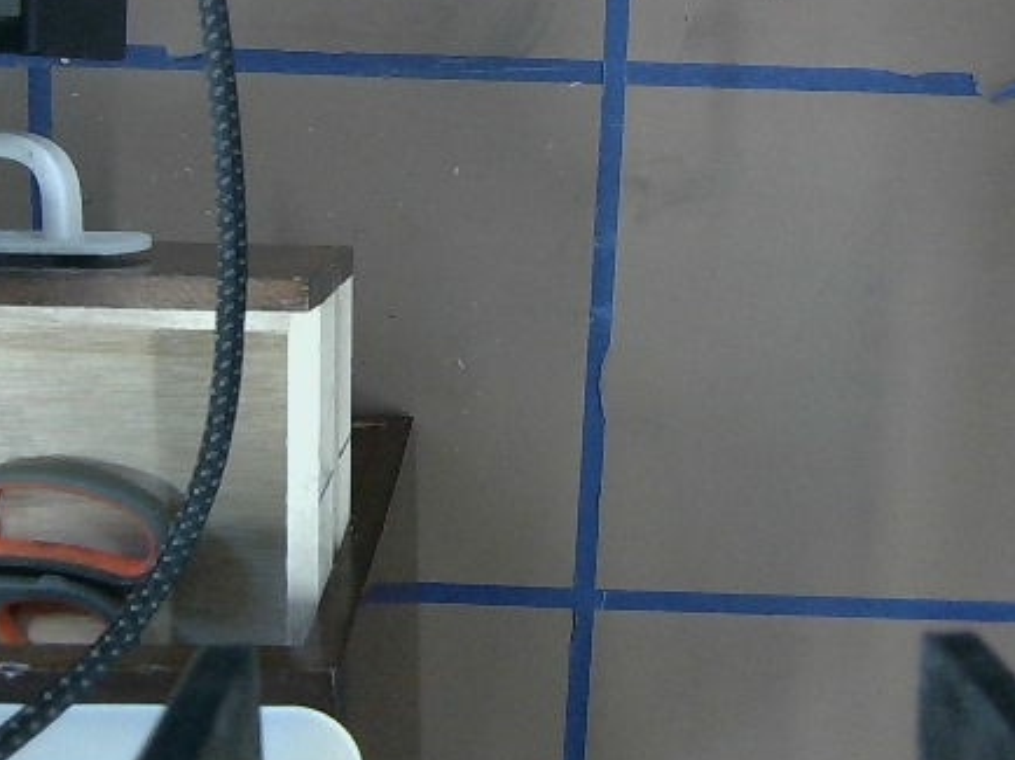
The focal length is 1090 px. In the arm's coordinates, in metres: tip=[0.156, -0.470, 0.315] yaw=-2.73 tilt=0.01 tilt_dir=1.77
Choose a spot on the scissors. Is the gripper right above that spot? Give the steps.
Scissors: pixel (45, 539)
Where the gripper would land: (535, 319)
Gap right in the image ≈ -0.167 m
Gap up in the image ≈ -0.049 m
Image right, in the arm's axes = (cos(yaw), sin(yaw)) = (cos(-2.73), sin(-2.73)) = (-0.916, -0.400)
Image up, in the arm's axes = (-sin(yaw), cos(yaw)) = (0.400, -0.916)
Move = gap right * image right + gap up * image up = -0.167 * (-0.916, -0.400) + (-0.049) * (0.400, -0.916) = (0.133, 0.112) m
Target = tip + move = (0.156, -0.470) + (0.133, 0.112) = (0.289, -0.358) m
Distance to move = sqrt(0.133^2 + 0.112^2) = 0.174 m
Lined up (within 0.02 m)? 0.174 >= 0.02, so no
